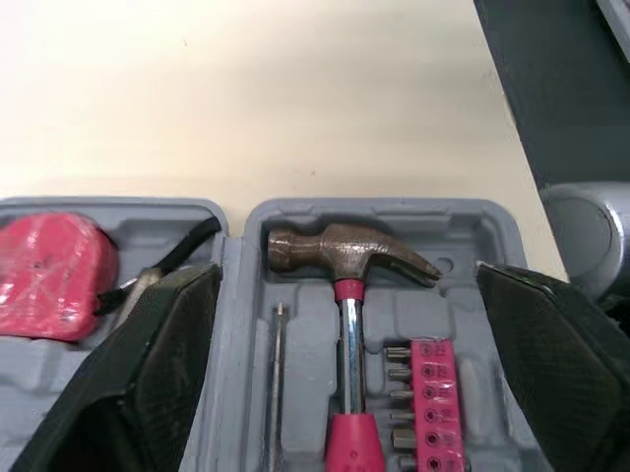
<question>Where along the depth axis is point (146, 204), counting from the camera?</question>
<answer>roughly 169 millimetres</answer>
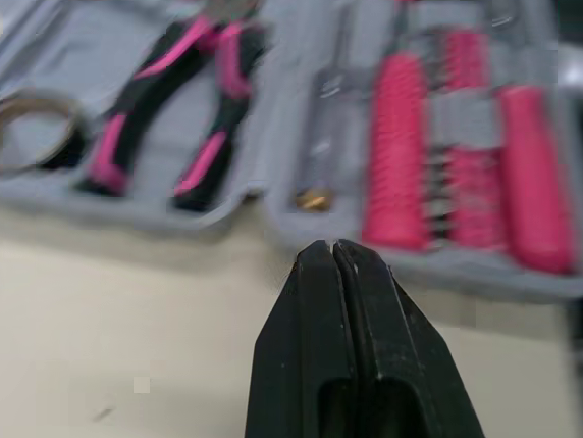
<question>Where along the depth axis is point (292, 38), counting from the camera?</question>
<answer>roughly 177 millimetres</answer>
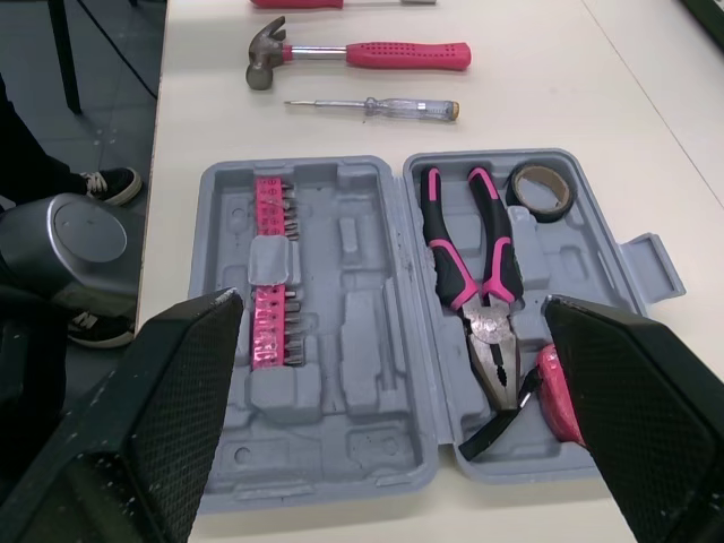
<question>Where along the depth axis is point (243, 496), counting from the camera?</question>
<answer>roughly 185 millimetres</answer>
